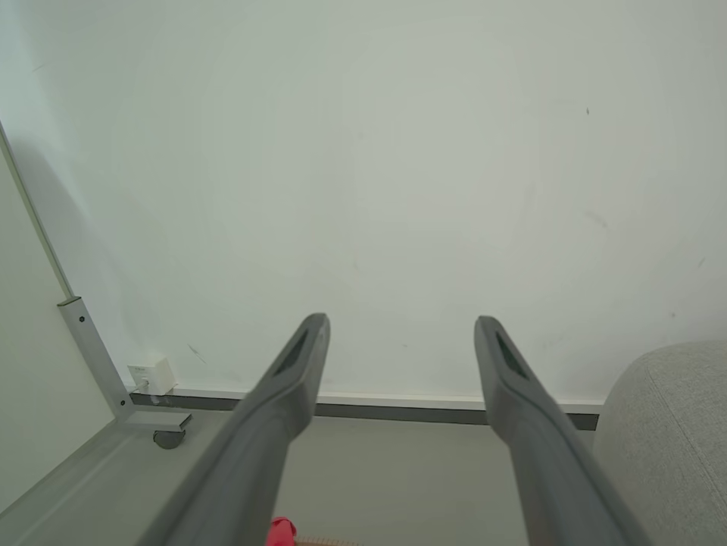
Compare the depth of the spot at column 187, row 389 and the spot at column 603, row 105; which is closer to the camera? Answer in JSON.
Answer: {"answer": "spot at column 603, row 105"}
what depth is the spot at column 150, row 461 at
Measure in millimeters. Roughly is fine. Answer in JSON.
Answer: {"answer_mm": 864}
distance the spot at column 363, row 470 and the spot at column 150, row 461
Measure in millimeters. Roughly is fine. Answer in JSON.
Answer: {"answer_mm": 509}
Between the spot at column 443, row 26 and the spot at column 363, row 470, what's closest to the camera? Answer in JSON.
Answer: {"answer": "spot at column 443, row 26"}
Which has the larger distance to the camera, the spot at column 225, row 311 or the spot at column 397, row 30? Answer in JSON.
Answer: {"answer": "spot at column 225, row 311"}
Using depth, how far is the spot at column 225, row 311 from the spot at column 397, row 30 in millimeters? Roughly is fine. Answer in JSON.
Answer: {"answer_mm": 649}
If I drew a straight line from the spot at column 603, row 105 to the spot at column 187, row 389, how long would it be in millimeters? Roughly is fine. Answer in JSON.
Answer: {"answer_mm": 1090}
